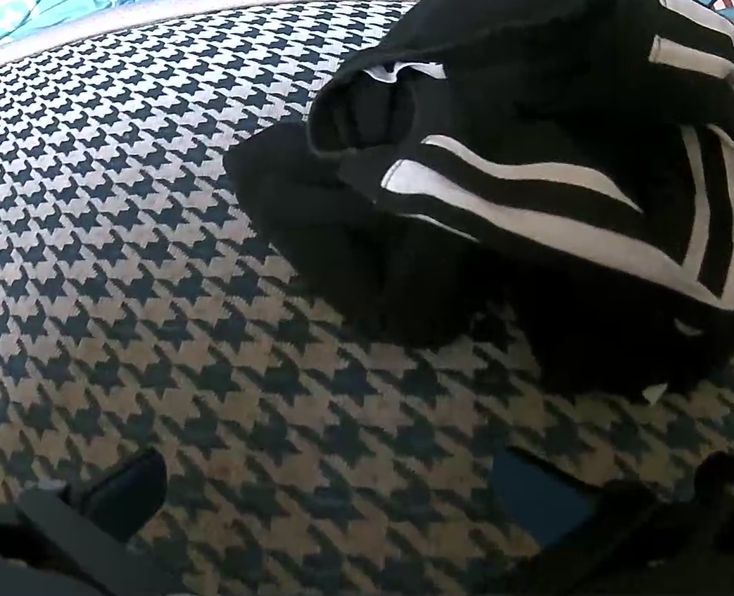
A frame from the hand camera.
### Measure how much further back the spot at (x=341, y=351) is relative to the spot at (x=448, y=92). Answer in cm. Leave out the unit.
3.2

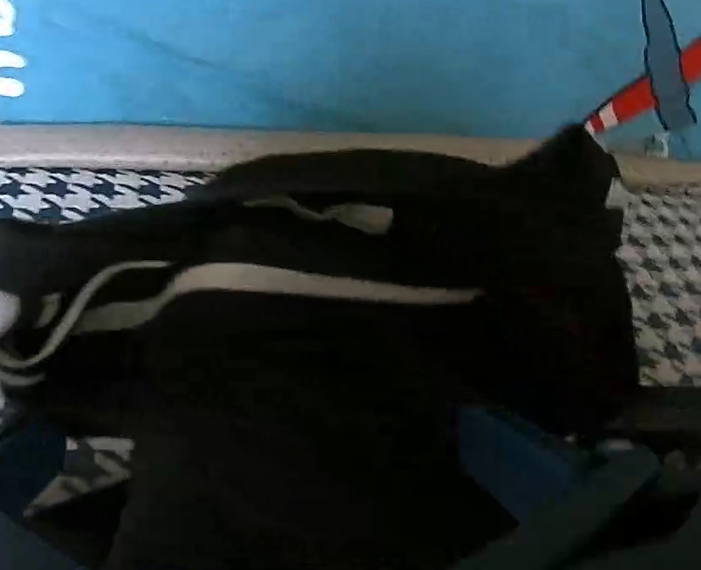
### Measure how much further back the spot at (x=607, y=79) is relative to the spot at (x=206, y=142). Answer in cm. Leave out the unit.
7.1

